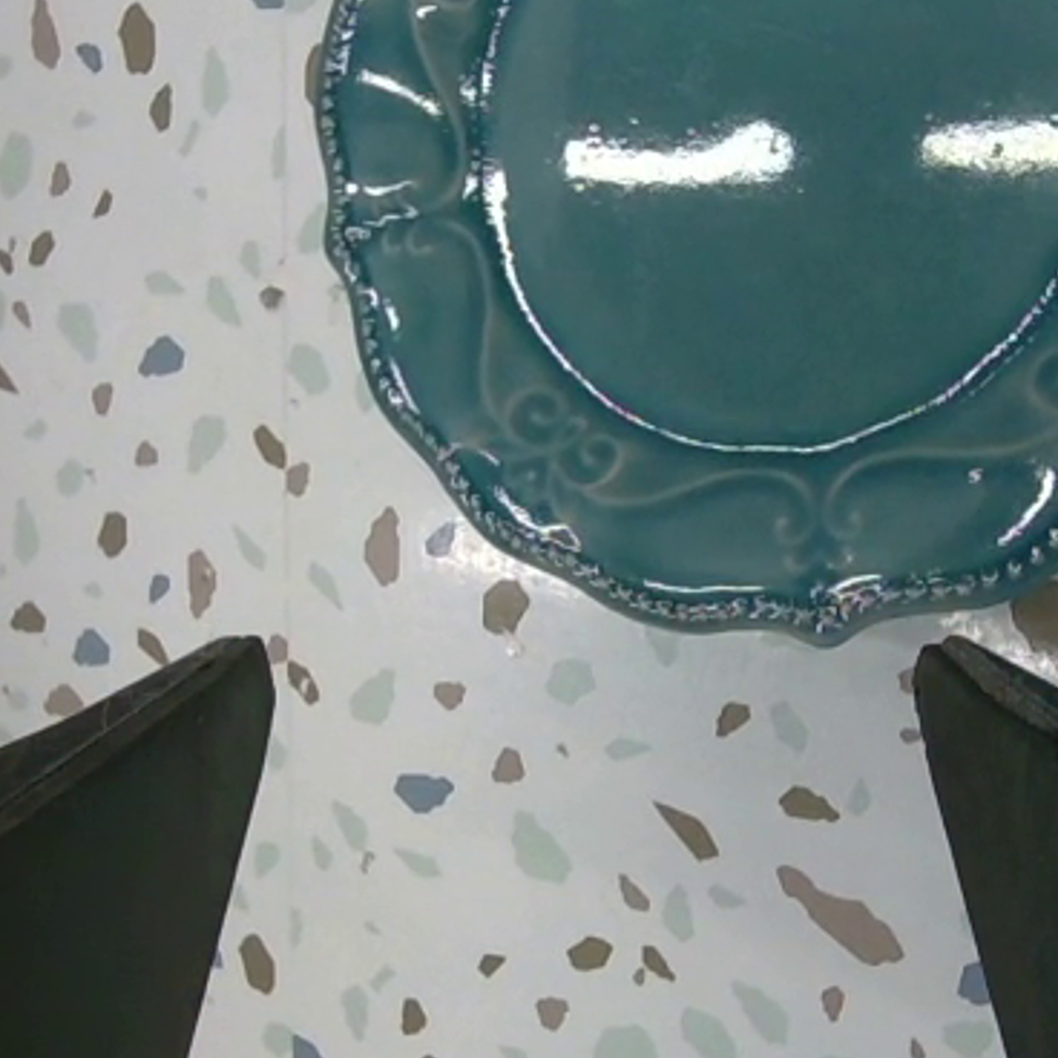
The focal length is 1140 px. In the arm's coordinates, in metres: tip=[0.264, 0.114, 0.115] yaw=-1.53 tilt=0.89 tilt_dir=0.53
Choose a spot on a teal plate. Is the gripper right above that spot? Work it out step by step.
Teal plate: pixel (835, 219)
Spot straight below the gripper: (797, 573)
Error right in the image ≈ 0.001 m
Error up in the image ≈ 0.068 m
Image right, in the arm's axes = (cos(yaw), sin(yaw)) = (cos(-1.53), sin(-1.53)) = (0.041, -0.999)
Image up, in the arm's axes = (-sin(yaw), cos(yaw)) = (0.999, 0.041)
Move = error right * image right + error up * image up = 0.001 * (0.041, -0.999) + 0.068 * (0.999, 0.041) = (0.068, 0.002) m
Goal = tip + move = (0.264, 0.114) + (0.068, 0.002) = (0.332, 0.116) m
Length of the move = sqrt(0.068^2 + 0.002^2) = 0.068 m
Lined up (within 0.02 m)? 0.068 >= 0.02, so no
